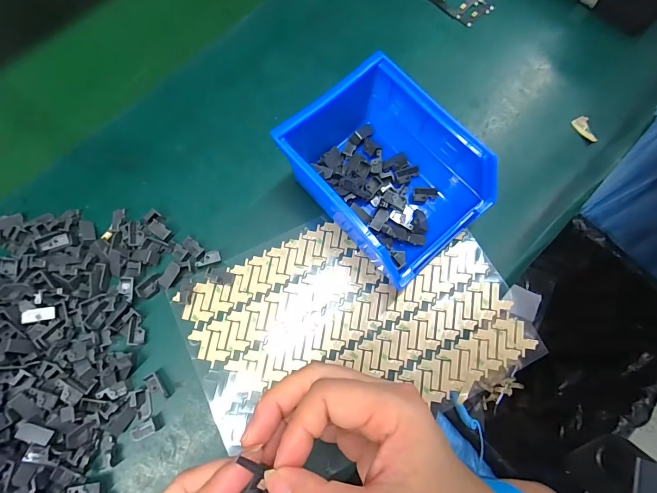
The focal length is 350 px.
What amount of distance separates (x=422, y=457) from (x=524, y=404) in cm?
51.8

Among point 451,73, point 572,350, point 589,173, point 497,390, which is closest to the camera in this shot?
point 589,173

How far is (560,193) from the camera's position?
31.3cm

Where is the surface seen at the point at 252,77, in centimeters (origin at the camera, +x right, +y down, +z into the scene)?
(-7.2, -15.9, 33.3)

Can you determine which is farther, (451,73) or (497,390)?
(497,390)

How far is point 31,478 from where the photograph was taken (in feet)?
0.805

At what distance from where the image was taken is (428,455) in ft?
0.485

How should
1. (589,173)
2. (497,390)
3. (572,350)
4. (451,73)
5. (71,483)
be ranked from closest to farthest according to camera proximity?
(71,483) < (589,173) < (451,73) < (572,350) < (497,390)

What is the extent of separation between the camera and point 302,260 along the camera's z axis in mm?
298

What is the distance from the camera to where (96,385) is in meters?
0.266

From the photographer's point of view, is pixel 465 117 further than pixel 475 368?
Yes

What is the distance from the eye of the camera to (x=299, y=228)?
30.5cm

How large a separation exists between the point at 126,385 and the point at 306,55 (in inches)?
12.70

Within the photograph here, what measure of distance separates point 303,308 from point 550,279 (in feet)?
1.595

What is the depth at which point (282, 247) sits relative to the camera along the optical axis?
300 millimetres

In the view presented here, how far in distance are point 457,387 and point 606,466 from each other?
0.109 meters

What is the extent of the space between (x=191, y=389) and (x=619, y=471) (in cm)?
26.3

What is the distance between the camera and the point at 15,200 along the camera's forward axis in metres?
0.312

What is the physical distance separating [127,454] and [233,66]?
0.340m

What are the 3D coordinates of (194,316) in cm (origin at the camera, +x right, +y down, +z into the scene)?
(-10.9, 5.7, 28.6)

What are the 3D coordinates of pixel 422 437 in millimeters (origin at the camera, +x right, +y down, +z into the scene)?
(40, 81, 150)

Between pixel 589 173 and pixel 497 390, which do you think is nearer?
pixel 589 173

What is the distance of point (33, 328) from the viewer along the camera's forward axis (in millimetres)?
272
